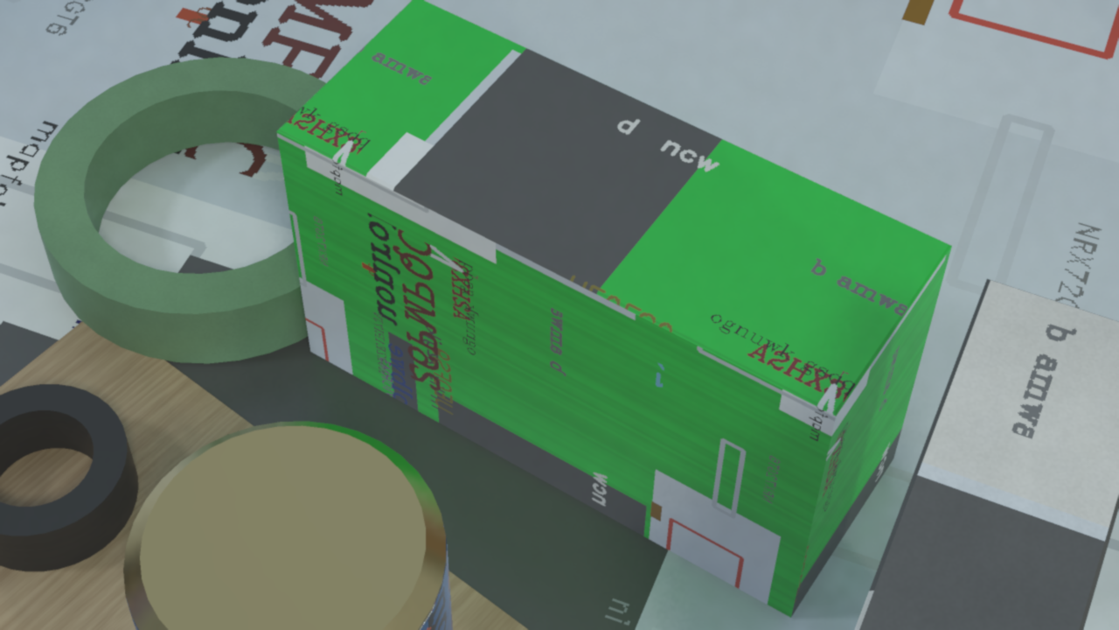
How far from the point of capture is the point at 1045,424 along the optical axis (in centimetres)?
34.6

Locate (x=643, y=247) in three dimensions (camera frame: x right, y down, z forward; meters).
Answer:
(0.021, -0.017, 0.463)

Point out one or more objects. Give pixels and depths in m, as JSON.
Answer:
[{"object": "box", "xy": [608, 296], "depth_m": 0.453}]

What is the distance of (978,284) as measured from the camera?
0.583 meters

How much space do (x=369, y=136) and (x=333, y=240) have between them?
1.47 inches

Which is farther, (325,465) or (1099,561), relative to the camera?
(325,465)

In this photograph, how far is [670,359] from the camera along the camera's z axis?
45.6 centimetres

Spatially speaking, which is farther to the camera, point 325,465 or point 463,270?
point 463,270

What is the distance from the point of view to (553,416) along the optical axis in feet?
1.663

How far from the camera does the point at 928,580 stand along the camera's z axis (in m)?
0.325

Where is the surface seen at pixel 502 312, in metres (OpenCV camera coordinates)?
(-0.015, -0.001, 0.485)

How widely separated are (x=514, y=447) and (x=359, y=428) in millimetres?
48

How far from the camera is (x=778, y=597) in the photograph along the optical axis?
50.4 centimetres

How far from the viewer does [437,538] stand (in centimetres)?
38.3

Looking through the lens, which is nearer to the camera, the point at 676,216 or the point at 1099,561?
the point at 1099,561

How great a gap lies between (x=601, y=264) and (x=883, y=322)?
70 mm

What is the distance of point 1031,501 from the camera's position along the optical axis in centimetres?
33.6

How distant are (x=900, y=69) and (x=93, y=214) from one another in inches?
10.84
